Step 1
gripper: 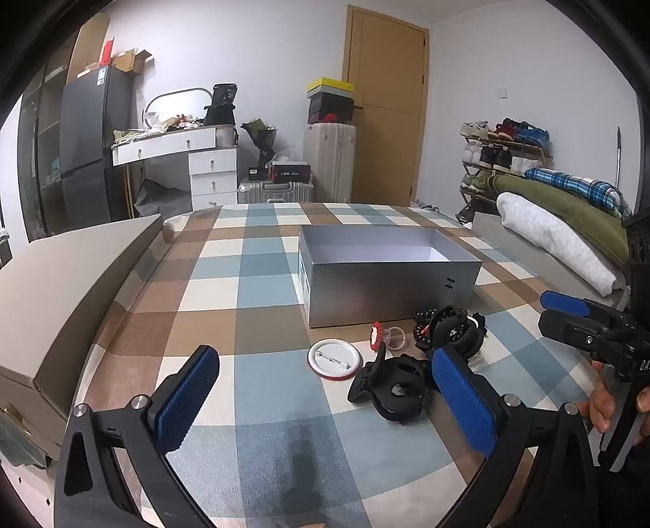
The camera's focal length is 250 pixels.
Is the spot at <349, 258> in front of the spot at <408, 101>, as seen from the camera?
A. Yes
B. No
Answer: A
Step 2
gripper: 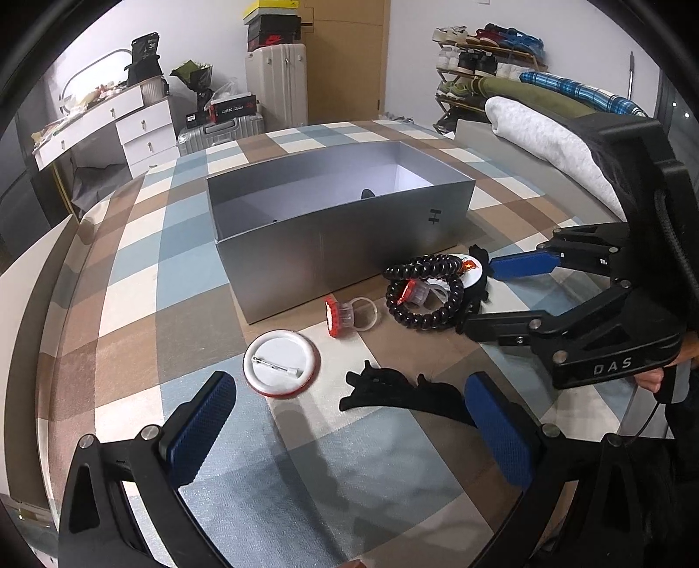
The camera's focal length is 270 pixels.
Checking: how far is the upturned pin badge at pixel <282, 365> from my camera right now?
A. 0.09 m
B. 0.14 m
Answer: B
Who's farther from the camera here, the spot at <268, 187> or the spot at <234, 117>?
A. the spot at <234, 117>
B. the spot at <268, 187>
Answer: A
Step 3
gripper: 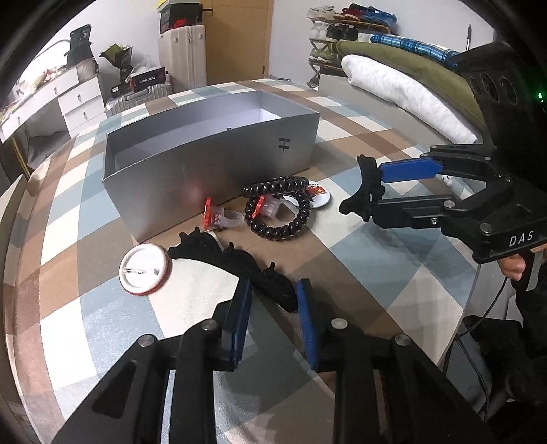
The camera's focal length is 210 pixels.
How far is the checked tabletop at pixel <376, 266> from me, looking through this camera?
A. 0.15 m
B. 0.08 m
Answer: A
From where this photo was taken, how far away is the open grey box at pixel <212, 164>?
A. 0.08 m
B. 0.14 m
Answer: B
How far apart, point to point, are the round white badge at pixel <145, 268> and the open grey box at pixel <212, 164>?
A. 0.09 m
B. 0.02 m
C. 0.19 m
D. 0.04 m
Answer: A
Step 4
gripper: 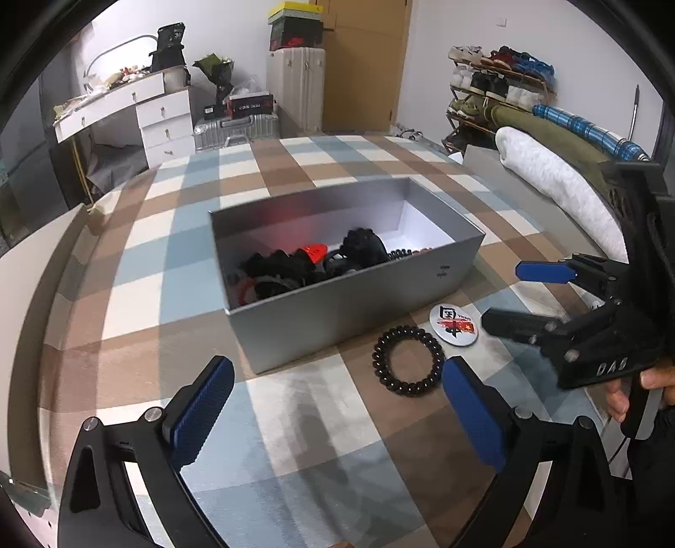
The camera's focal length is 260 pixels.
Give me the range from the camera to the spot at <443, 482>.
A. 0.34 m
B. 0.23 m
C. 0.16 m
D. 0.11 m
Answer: D
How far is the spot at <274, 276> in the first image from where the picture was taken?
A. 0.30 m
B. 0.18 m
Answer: A
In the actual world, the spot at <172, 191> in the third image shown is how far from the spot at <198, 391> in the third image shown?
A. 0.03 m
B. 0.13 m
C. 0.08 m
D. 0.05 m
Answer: B
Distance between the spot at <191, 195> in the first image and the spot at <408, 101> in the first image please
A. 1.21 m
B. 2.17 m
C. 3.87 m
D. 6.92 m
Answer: B
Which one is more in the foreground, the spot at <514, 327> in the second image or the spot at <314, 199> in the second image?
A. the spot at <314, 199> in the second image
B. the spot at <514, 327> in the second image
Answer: B
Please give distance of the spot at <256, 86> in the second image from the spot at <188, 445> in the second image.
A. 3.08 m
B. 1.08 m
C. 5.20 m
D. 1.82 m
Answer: D
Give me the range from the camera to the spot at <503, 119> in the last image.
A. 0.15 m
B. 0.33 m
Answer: B
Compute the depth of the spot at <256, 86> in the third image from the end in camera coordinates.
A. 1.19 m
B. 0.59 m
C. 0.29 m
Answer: A
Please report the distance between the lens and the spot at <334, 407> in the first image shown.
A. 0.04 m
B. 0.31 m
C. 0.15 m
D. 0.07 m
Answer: C
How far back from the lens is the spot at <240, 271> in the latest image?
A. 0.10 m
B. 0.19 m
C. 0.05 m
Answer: B
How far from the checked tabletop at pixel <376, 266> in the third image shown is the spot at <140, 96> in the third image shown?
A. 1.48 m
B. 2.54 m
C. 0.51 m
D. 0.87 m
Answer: A
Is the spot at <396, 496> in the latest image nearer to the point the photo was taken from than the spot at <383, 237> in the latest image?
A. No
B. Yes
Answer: B
